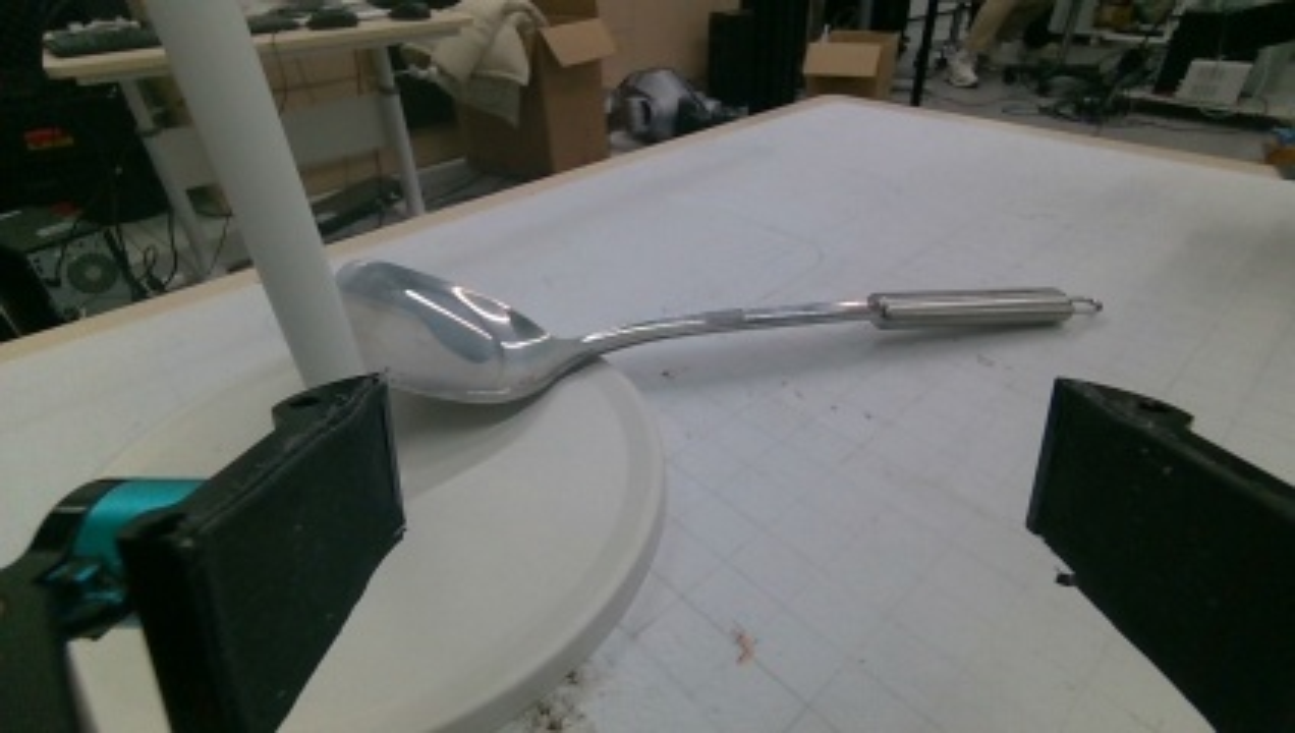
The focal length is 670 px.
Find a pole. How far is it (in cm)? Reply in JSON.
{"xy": [255, 169], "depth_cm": 17.0}
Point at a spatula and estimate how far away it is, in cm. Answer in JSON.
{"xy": [462, 340], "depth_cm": 24.3}
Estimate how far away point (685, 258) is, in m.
0.407
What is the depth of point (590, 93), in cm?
237.7
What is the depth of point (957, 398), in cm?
28.5
